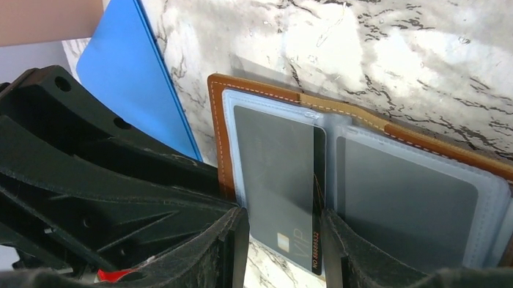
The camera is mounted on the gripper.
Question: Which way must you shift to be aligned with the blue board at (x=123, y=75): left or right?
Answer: Left

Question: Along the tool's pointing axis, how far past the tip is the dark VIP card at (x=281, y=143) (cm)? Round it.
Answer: 2 centimeters

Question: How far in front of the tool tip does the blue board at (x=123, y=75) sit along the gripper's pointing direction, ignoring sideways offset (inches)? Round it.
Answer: 7 inches

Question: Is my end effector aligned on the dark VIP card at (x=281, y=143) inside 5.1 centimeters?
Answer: Yes

